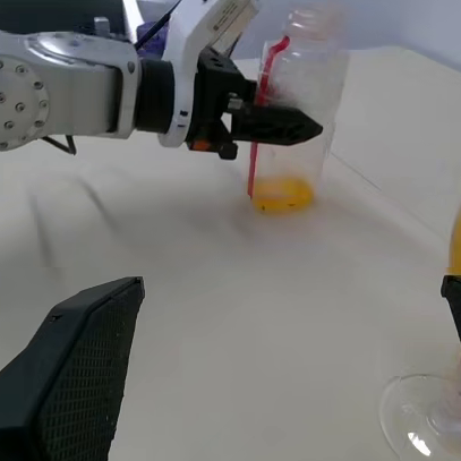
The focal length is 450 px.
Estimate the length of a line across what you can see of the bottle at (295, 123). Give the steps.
Actual size ≈ 16.2 cm
Opposite edges: (284, 212), (312, 5)
Size in the image = √((312 - 284)² + (212 - 5)²) = 209 px
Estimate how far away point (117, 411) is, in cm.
8.4
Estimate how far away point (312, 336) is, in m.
0.28
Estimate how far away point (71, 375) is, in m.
0.07
